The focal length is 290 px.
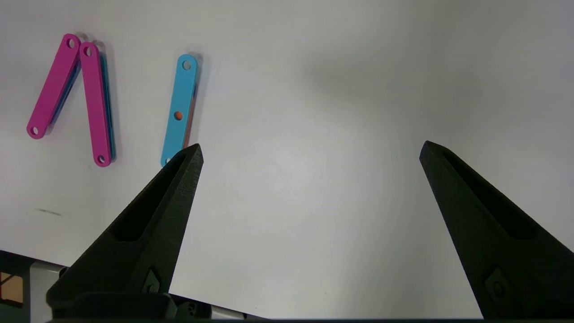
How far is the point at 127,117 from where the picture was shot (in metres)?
0.315

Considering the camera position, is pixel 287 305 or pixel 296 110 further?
pixel 287 305

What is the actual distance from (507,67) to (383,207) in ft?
0.529

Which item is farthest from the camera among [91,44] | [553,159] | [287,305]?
[287,305]

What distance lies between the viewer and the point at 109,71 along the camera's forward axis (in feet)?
1.005

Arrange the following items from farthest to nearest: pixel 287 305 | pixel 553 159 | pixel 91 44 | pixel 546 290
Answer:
pixel 287 305, pixel 91 44, pixel 553 159, pixel 546 290

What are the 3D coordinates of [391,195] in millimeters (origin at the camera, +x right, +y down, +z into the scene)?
(100, 29, 286)

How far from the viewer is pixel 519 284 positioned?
0.073 metres

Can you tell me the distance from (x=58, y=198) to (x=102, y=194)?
0.063 m

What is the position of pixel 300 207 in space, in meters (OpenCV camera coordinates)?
(0.012, 0.043, 0.305)

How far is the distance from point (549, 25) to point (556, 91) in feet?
0.175

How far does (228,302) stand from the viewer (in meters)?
0.350

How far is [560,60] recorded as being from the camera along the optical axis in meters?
0.239

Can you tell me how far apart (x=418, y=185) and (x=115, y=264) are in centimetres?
26.7

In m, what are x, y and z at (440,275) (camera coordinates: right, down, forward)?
(0.154, 0.112, 0.296)

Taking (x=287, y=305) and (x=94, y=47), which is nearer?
(x=94, y=47)

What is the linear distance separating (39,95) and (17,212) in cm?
16.7

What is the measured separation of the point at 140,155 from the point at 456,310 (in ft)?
1.236

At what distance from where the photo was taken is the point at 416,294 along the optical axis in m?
0.305

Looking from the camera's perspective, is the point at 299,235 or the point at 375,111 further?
the point at 299,235

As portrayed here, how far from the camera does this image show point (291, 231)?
0.313 m

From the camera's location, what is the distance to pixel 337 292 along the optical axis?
32.0 centimetres

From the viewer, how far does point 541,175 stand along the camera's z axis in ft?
0.850
